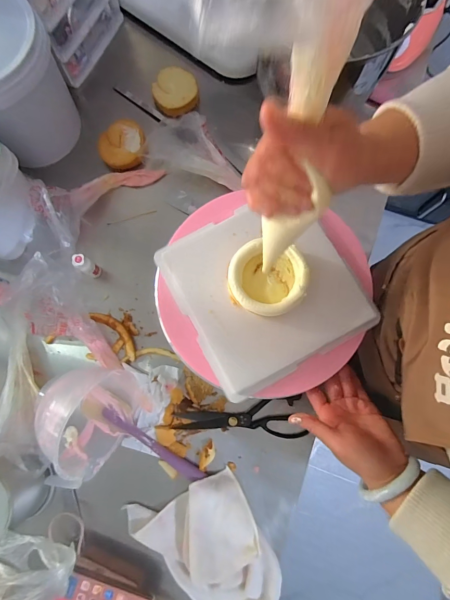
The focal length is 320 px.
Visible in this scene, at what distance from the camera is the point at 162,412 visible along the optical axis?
52.4cm

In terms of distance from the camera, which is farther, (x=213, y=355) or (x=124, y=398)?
(x=124, y=398)

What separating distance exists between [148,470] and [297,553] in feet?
2.966

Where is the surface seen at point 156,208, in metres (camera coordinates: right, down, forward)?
(-0.130, -0.171, 0.595)

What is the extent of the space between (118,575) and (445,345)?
56.8 cm

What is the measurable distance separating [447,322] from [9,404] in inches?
22.87

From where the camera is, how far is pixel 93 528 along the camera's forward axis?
1.762 feet

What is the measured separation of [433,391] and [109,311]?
1.598 ft

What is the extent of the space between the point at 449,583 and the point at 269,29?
0.481 meters

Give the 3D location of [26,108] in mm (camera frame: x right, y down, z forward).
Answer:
(-316, -304, 493)

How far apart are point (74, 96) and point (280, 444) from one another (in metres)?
0.779

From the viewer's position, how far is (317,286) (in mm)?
433

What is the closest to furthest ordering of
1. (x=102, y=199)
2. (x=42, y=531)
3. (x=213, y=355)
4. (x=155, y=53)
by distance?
(x=213, y=355), (x=42, y=531), (x=102, y=199), (x=155, y=53)

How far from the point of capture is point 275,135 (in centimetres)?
22.5

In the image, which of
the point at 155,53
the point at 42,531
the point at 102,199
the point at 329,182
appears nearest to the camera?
the point at 329,182

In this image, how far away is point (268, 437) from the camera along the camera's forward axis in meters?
0.526

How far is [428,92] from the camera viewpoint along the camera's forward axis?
286 mm

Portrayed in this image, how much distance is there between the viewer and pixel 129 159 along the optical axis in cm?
58.8

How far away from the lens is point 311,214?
0.273 meters

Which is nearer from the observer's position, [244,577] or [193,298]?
[193,298]

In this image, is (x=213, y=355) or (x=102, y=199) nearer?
(x=213, y=355)

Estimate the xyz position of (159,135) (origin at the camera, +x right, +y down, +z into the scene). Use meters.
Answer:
(-0.124, -0.309, 0.596)

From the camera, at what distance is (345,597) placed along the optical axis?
1.147 m
